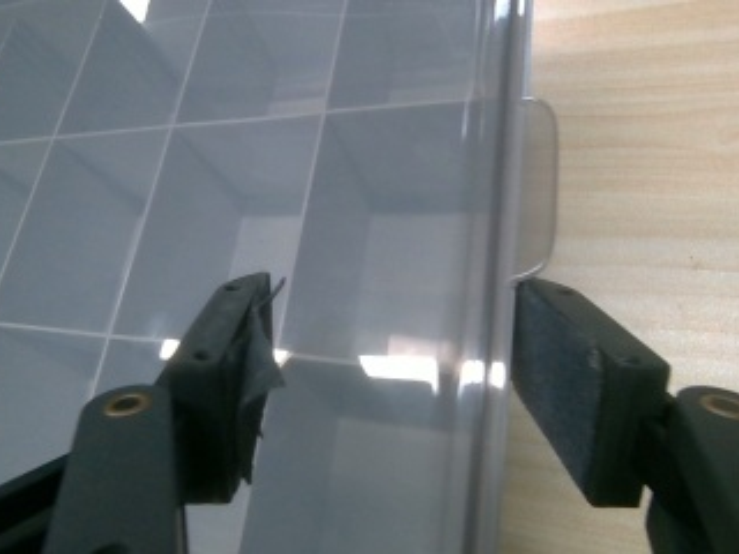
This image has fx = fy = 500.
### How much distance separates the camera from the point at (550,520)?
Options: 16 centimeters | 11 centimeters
16 centimeters

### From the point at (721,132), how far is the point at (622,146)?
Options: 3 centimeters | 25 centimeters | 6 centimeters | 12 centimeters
3 centimeters

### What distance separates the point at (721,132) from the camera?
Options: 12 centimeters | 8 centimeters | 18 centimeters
18 centimeters

